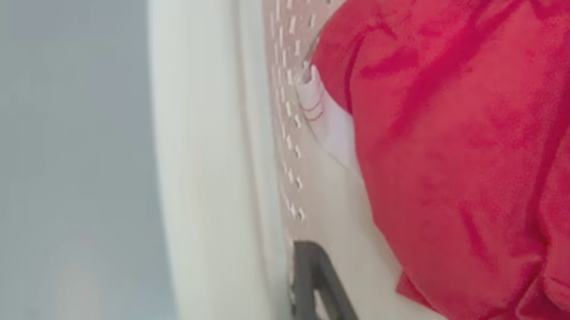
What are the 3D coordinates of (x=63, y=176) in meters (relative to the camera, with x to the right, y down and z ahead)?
(-0.126, 0.009, 0.301)

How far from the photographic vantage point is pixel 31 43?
326 millimetres

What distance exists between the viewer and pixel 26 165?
0.31 meters

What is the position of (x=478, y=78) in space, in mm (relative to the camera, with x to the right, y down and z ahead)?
(73, -31, 205)

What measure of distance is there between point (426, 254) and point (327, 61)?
83 millimetres

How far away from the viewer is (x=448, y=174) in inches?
7.87

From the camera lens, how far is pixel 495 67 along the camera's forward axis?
20.7 centimetres

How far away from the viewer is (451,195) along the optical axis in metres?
0.20

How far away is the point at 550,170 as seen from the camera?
0.657ft

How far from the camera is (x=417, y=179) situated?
200mm

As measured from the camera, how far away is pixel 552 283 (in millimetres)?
184

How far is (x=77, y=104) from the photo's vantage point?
309mm

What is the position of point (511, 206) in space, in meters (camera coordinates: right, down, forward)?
(0.086, 0.018, 0.200)
